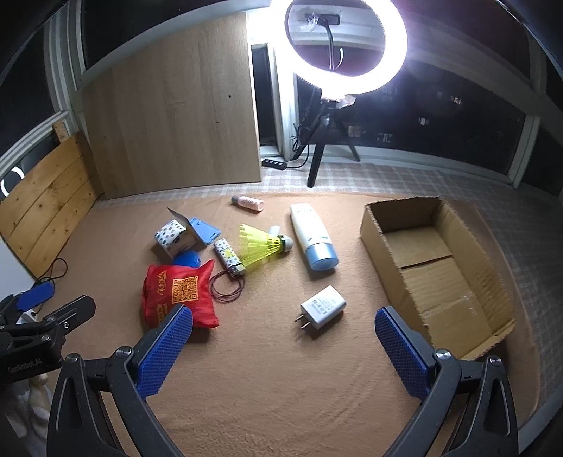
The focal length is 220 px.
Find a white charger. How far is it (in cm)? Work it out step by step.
Location: (322, 308)
Edge pixels: (306, 319), (339, 293)
Size in the image = √((339 − 306)² + (319 − 293)²) = 42 px
Real size ≈ 5.2 cm
Depth = focal length × real size / size in the image = 220 × 5.2 / 42 = 27.2 cm
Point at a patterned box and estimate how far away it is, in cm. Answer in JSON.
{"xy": [172, 237], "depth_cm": 34.7}
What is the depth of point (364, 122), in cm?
49.8
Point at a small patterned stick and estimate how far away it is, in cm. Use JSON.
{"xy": [229, 257], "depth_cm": 33.0}
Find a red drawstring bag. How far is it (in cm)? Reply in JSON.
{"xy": [178, 292], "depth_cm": 25.0}
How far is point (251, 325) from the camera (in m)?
0.27
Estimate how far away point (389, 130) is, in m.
0.50
